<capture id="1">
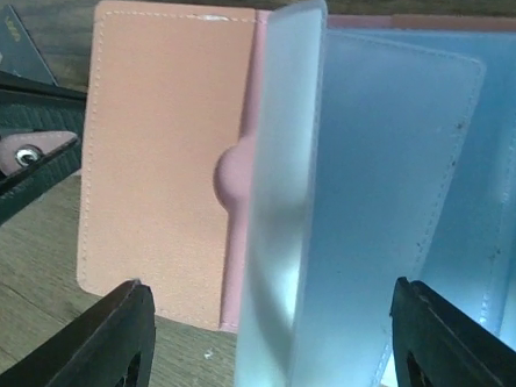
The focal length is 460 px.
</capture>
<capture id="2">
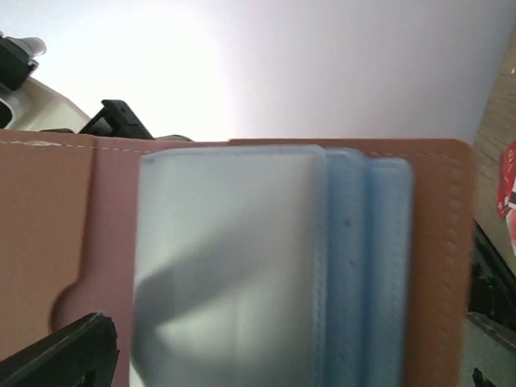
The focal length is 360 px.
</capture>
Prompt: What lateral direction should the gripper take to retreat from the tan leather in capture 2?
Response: left

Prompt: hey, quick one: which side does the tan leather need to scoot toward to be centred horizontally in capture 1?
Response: right

